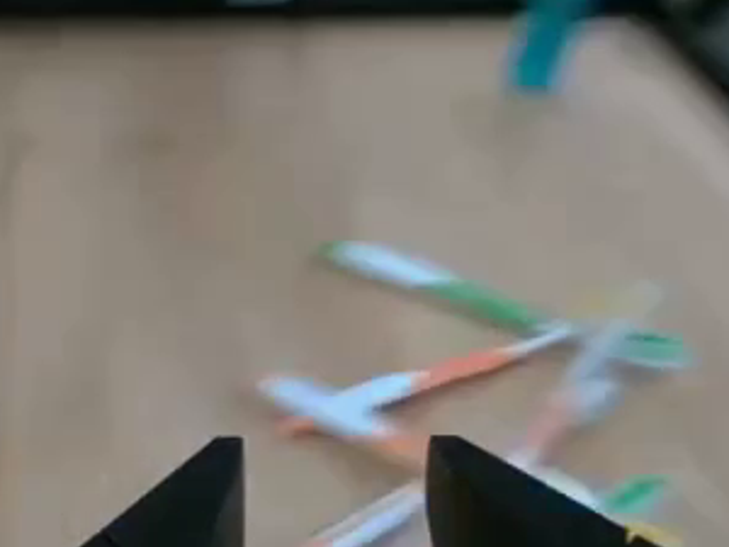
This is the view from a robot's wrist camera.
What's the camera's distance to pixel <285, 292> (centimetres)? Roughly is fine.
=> 40cm.
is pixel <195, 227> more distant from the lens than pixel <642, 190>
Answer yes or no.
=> No.
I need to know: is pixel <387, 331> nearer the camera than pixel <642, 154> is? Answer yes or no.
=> Yes.
